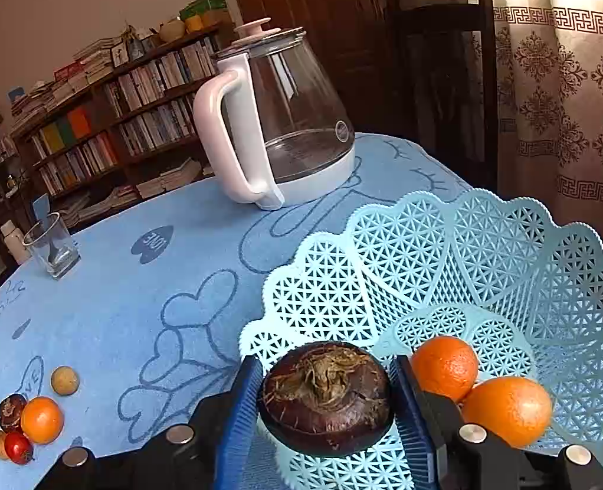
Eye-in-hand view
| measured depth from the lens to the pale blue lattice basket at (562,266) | 18.1 centimetres. |
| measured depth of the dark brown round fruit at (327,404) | 9.8 centimetres. |
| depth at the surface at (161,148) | 187.6 centimetres. |
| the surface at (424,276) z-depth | 24.0 centimetres. |
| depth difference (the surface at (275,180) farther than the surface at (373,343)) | 15.9 centimetres. |
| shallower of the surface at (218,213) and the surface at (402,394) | The surface at (402,394). |
